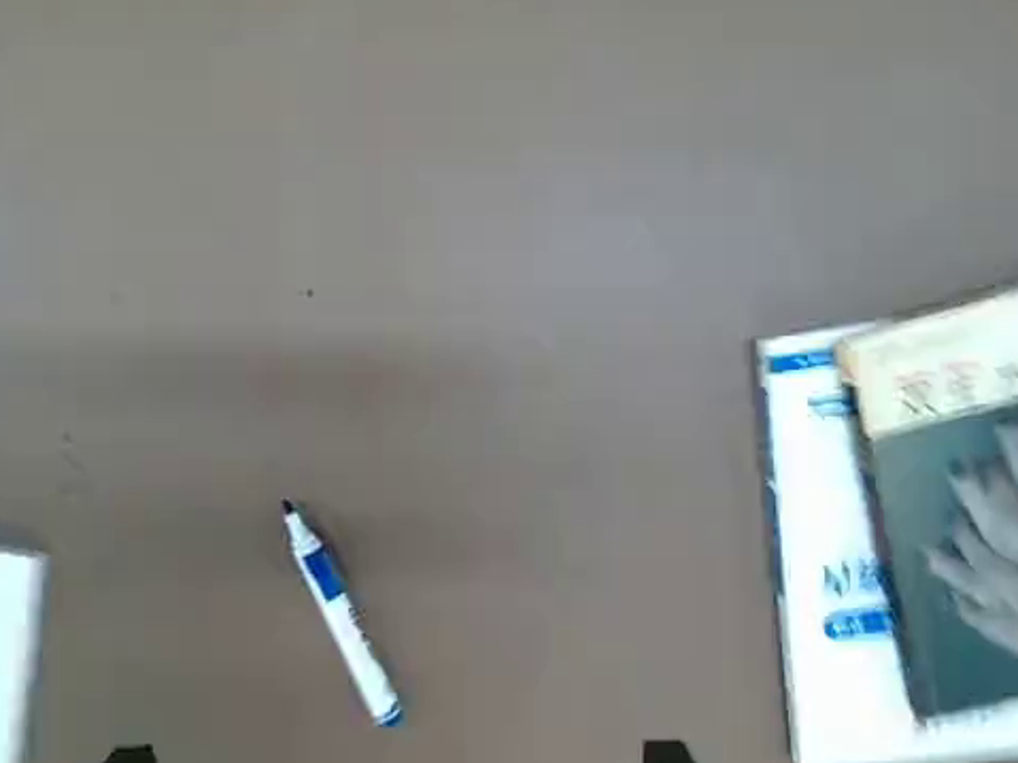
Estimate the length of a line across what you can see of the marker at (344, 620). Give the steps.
Physical span ≈ 13.7 cm
Edges: (288, 500), (393, 726)
Span in pixels = sqrt((393 - 288)^2 + (726 - 500)^2) = 249 px
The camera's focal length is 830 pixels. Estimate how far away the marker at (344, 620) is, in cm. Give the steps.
Distance from the camera = focal length * physical span / span in pixels = 830 * 13.7 / 249 = 45.7 cm
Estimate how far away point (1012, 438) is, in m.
0.401
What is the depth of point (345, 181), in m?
0.417
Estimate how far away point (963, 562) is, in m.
0.415
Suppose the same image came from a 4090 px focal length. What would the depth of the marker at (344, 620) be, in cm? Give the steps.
Distance from the camera = focal length * physical span / span in pixels = 4090 * 13.7 / 249 = 225.0 cm
